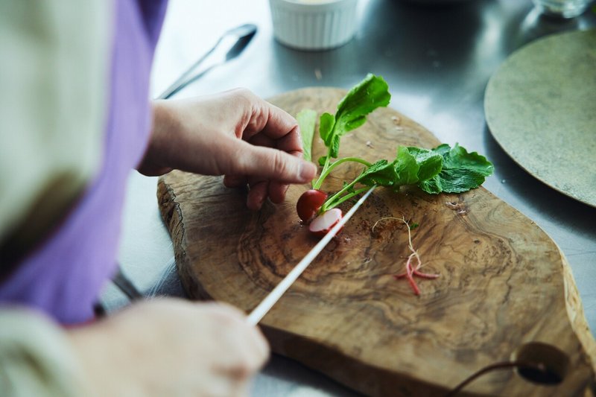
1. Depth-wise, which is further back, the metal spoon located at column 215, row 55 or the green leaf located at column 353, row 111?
the metal spoon
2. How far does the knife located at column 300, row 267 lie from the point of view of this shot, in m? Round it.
0.63 metres
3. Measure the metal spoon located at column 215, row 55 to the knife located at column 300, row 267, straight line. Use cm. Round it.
39 centimetres
